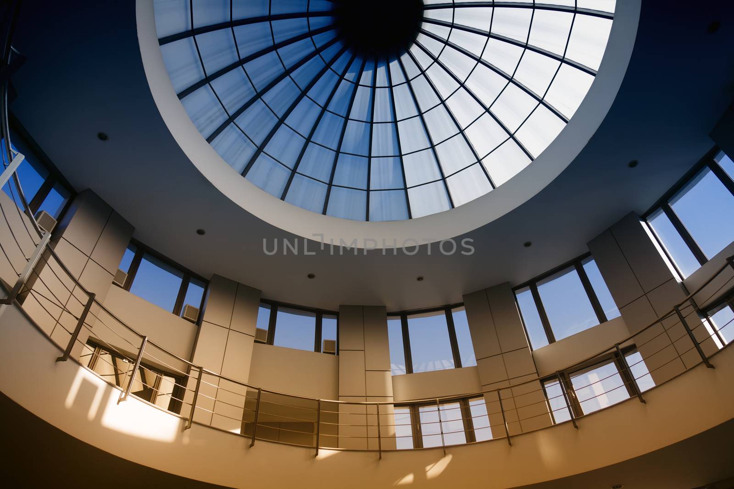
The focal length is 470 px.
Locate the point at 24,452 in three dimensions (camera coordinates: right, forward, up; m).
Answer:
(-5.18, 7.08, -3.14)

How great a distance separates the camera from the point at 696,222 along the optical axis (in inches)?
499

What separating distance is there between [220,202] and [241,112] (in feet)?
9.11

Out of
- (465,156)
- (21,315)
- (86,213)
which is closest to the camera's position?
(21,315)

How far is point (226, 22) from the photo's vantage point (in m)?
12.1

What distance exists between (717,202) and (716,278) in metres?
2.14

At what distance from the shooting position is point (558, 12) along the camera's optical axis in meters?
12.0

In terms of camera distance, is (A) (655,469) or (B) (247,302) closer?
(A) (655,469)

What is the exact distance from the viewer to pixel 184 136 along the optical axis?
11789mm

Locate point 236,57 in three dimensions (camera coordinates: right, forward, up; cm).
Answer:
(-358, 1279, 511)

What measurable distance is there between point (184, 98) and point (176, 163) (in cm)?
176

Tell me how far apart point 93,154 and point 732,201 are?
16009 millimetres

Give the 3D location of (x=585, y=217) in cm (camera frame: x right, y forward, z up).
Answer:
(656, 1405, 80)

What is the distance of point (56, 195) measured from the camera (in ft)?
39.6

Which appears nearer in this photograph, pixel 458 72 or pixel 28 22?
pixel 28 22

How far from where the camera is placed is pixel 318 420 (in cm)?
979

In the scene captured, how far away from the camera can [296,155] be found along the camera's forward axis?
15.0 m

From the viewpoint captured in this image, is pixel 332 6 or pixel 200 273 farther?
pixel 200 273

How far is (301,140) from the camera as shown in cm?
1495

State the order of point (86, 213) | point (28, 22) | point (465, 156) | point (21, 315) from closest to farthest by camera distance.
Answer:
point (21, 315) → point (28, 22) → point (86, 213) → point (465, 156)

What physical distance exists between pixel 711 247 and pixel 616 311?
9.84ft

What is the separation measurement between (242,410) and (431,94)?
11.0m

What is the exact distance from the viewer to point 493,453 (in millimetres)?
10109
